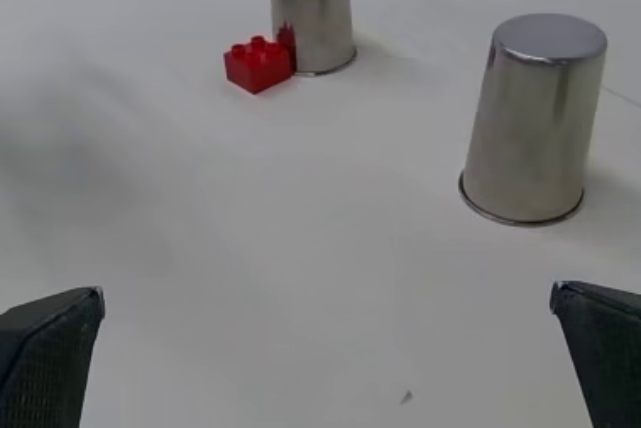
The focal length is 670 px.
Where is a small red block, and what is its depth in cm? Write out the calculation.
Pixel: (257, 65)
Edges: (227, 78), (287, 50)
Size in pixels = √((287 − 227)² + (78 − 50)²) = 66 px
Physical size ≈ 4.1 cm
Depth = focal length × physical size ÷ size in pixels = 670 × 4.1 ÷ 66 = 41.6 cm
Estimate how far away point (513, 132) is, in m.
0.281
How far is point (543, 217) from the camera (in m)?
0.299
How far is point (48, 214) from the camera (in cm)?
34.2
